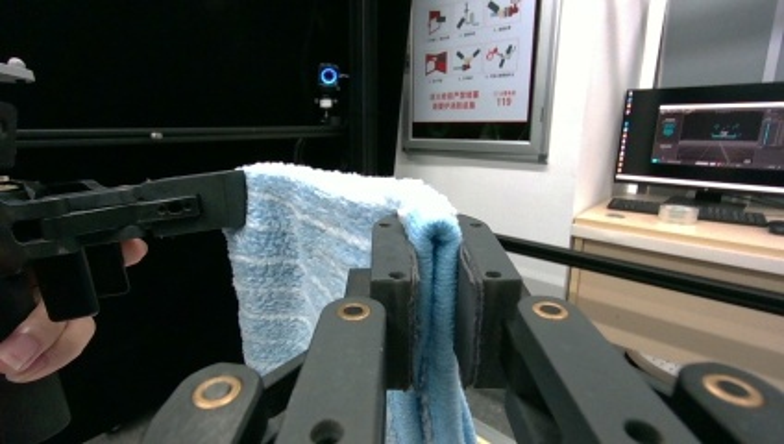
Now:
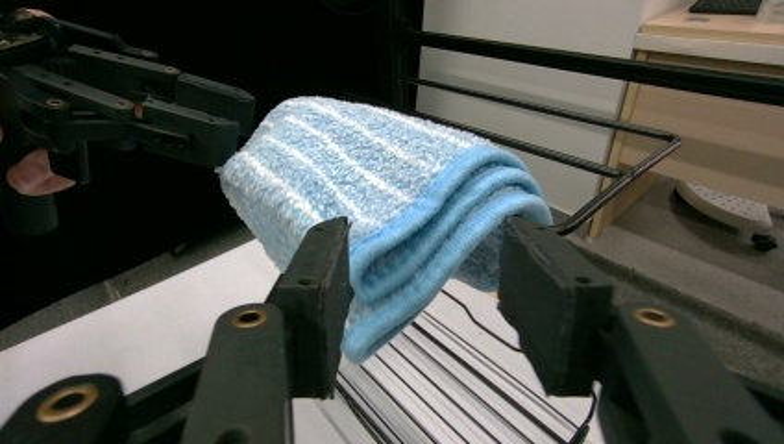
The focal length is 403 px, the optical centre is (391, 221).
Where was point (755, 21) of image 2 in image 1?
[658, 220]
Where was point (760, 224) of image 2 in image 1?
hidden
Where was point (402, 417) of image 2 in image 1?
out of view
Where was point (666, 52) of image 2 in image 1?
[597, 240]
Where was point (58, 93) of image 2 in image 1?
moved
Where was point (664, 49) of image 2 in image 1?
[595, 237]
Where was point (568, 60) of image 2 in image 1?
[521, 247]
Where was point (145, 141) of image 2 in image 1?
moved
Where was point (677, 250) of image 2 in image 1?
hidden
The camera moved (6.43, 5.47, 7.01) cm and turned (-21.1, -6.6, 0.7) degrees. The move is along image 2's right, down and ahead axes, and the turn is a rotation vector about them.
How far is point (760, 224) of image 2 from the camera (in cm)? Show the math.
In image 1: hidden, so can't triangulate
Depth by eye ≈ 137.8 cm
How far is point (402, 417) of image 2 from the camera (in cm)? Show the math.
In image 1: out of view, so can't triangulate
Depth by eye ≈ 35.5 cm
